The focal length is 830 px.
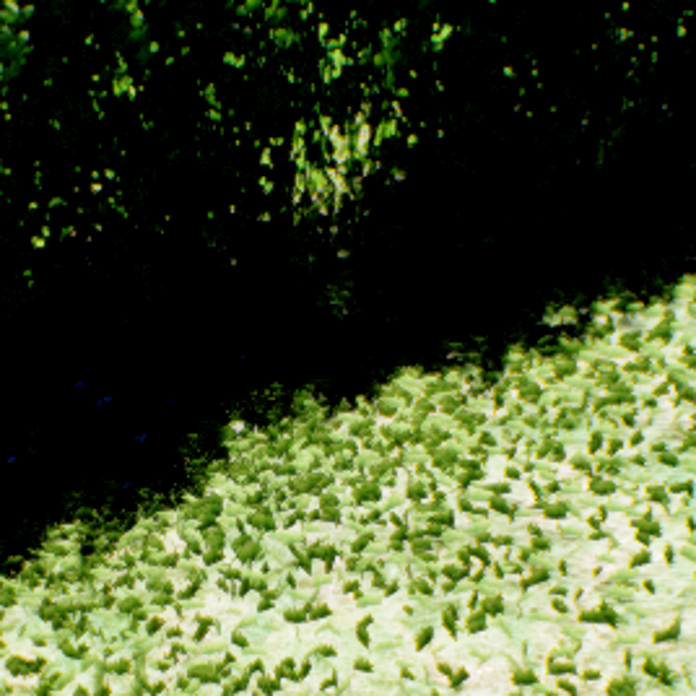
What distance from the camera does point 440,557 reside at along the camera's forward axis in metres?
3.69

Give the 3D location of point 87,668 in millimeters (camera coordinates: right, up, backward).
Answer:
(-1082, -1335, -3157)

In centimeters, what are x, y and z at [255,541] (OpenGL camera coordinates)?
(-45, -94, -382)

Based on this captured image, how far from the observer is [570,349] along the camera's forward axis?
520 centimetres

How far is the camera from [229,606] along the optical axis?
345 centimetres

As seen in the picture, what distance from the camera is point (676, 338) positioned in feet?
17.5

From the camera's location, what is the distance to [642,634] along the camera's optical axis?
3253 mm

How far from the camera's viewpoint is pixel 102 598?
3456 millimetres

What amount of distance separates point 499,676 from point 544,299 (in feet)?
10.4

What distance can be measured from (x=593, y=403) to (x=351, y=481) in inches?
55.4

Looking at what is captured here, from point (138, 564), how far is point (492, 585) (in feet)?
5.10

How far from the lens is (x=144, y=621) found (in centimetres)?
338

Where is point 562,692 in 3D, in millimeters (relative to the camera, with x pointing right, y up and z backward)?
(761, -1253, -2921)

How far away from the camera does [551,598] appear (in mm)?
3439

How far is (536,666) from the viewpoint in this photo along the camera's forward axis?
3.12m
